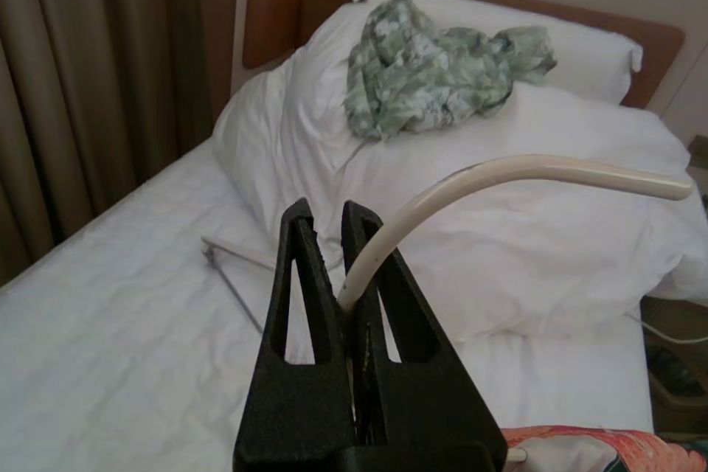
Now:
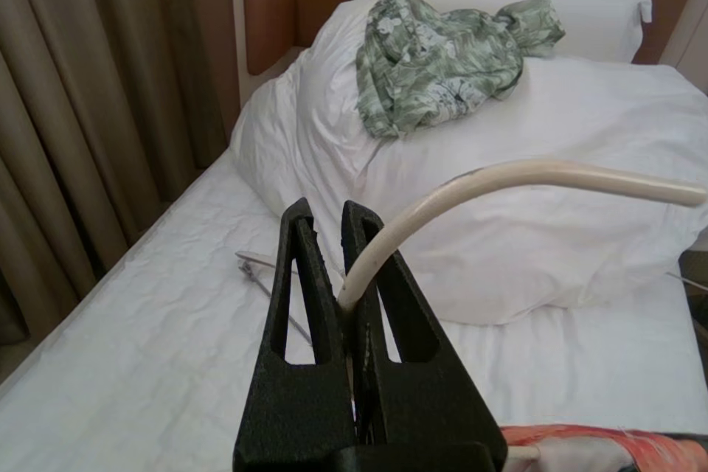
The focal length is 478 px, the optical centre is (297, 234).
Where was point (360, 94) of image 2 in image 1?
[348, 91]
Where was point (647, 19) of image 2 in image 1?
[637, 68]
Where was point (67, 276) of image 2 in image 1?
[25, 243]
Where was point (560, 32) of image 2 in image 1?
[553, 62]
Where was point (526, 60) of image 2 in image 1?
[517, 84]
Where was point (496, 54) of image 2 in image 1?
[488, 73]
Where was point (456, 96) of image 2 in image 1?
[443, 105]
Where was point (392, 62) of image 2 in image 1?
[385, 64]
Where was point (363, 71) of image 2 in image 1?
[355, 69]
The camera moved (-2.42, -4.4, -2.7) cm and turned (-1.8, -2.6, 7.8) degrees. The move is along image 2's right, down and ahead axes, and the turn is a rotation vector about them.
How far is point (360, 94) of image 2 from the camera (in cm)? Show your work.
Same point in image 1: (348, 91)
Lens distortion: small
Without the rotation = (348, 91) rotated by (1.8, 2.6, -7.8) degrees = (349, 67)
Parallax in y = 67 - 94 = -27 px
Pixels from centre = 67 - 234 = -167 px
Depth = (focal length * move down - pixels from centre * move ahead) / parallax = (478 * (-4.4) - (-167) * (-2.7)) / (-27) = (-2103.2 - 450.9) / (-27) = -2554.1 / (-27) = 94.6 cm
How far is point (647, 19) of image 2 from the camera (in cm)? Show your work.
Same point in image 1: (637, 68)
Lens distortion: small
Without the rotation = (637, 68) rotated by (1.8, 2.6, -7.8) degrees = (647, -3)
Parallax in y = -3 - 19 = -22 px
Pixels from centre = -3 - 234 = -237 px
Depth = (focal length * move down - pixels from centre * move ahead) / parallax = (478 * (-4.4) - (-237) * (-2.7)) / (-22) = (-2103.2 - 639.9) / (-22) = -2743.1 / (-22) = 124.7 cm
